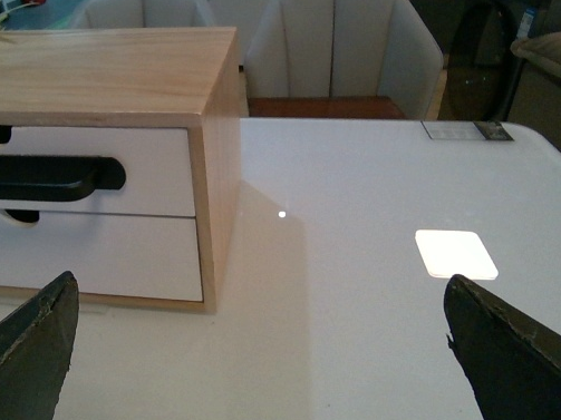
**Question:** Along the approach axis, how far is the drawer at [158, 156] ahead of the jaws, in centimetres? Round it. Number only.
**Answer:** 23

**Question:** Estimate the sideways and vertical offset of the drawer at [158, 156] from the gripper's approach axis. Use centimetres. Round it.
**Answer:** 6 to the left / 8 down

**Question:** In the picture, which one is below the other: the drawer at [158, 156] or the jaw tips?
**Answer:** the jaw tips

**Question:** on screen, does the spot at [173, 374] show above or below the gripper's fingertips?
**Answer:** below

